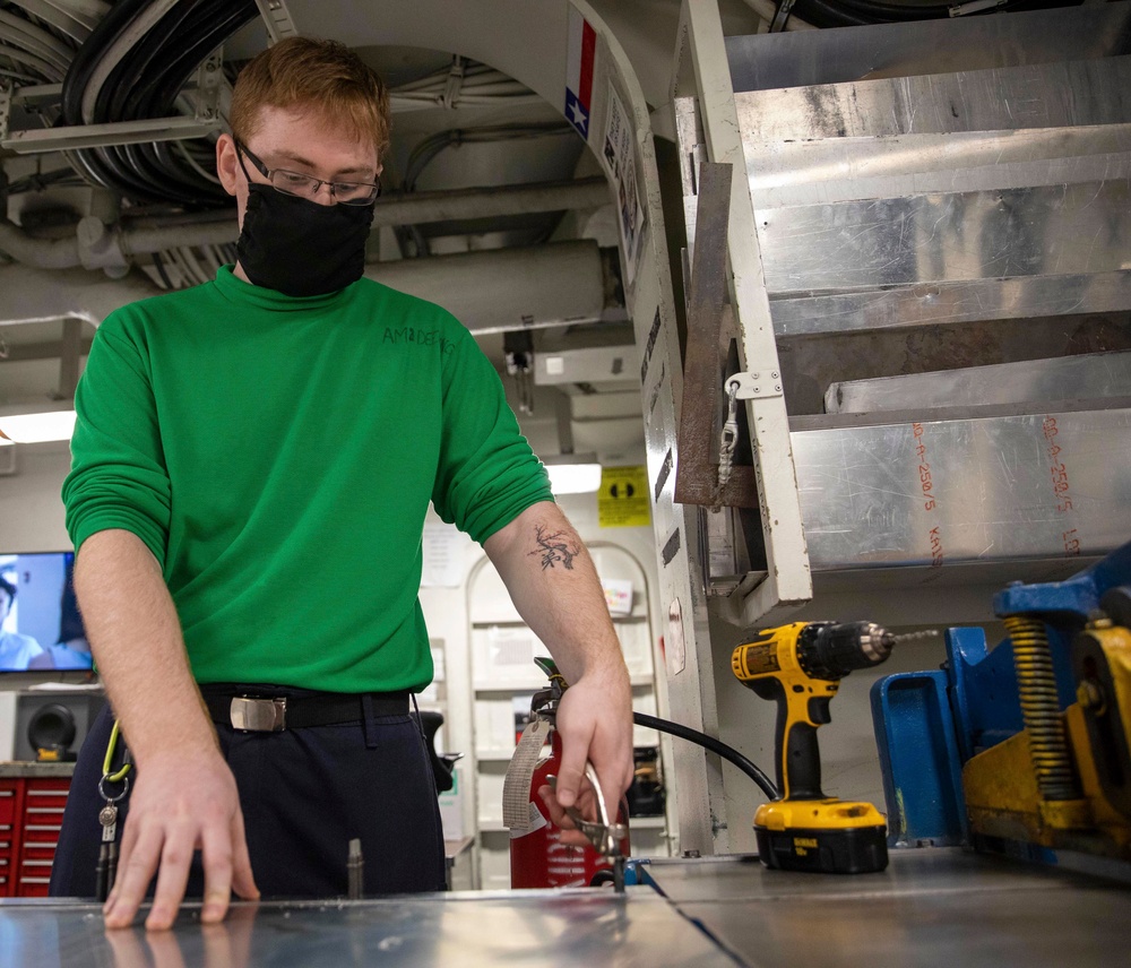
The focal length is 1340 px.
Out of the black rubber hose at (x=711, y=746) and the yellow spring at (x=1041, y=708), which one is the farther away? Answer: The black rubber hose is deeper.
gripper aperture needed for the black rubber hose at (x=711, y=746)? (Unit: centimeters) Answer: It's about 1.5 cm across.
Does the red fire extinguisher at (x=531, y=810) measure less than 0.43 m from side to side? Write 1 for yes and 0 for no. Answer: 1
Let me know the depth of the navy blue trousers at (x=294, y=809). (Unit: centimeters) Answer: Roughly 129.2 cm.
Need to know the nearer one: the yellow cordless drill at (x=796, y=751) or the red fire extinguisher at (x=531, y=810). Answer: Looks like the yellow cordless drill.
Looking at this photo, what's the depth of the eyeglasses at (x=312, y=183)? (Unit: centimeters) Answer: I'd estimate 141.8 cm.
